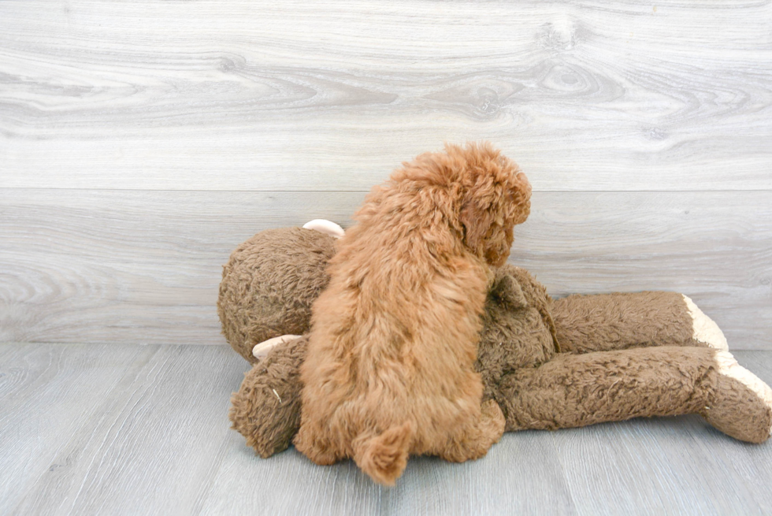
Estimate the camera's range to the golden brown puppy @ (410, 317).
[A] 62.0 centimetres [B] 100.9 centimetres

[A]

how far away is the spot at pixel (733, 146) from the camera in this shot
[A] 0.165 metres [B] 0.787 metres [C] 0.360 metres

[B]

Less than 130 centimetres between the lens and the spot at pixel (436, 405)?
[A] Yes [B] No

[A]

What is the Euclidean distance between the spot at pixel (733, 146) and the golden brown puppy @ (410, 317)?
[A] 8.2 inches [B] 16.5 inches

[B]

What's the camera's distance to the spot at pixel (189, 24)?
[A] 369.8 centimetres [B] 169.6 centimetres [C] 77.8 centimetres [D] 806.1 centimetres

[C]

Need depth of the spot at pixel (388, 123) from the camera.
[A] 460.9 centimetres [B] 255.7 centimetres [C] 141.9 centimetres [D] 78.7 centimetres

[D]

